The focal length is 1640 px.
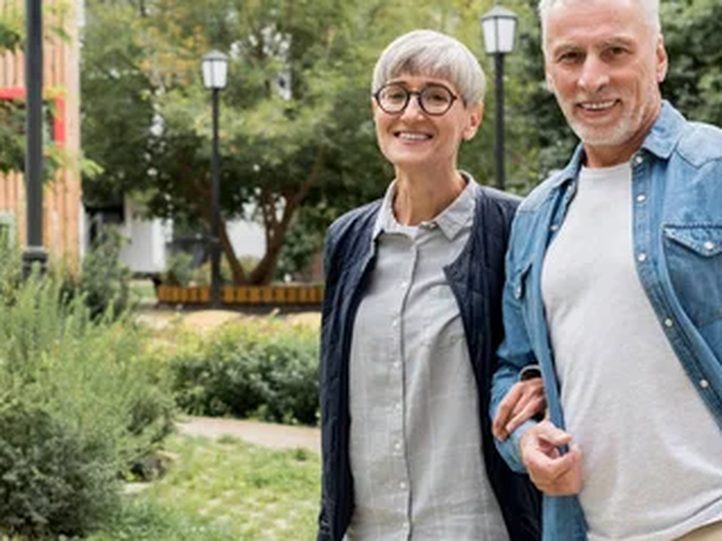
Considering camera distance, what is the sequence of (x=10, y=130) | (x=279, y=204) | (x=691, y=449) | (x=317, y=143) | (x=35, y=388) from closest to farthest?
(x=691, y=449), (x=35, y=388), (x=10, y=130), (x=317, y=143), (x=279, y=204)

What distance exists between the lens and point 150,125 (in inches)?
1347

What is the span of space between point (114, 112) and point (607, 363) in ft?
103

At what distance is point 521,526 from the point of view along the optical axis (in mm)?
3225

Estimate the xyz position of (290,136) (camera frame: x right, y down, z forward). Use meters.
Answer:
(-1.34, -2.55, 31.26)

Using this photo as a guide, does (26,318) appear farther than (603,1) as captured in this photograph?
Yes

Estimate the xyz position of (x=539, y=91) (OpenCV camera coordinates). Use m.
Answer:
(3.22, -3.23, 29.78)

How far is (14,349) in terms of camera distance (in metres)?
8.93

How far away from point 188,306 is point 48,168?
1322 cm

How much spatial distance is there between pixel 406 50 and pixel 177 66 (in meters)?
29.1

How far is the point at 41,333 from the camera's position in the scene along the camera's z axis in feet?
29.9

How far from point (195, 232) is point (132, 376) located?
3631 centimetres

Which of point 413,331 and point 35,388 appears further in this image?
point 35,388

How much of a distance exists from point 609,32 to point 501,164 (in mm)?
19168

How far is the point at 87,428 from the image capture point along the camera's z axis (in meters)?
8.35

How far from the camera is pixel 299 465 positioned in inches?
436

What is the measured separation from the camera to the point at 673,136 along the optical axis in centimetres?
297

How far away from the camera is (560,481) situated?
2.91 metres

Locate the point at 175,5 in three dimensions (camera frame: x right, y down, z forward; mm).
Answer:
(-3732, -5334, 32737)

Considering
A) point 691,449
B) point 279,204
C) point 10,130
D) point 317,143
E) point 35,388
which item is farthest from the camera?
point 279,204

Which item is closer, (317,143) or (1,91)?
(1,91)

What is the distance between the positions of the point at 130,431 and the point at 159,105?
75.0 feet

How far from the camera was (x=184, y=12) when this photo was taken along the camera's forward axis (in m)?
32.5
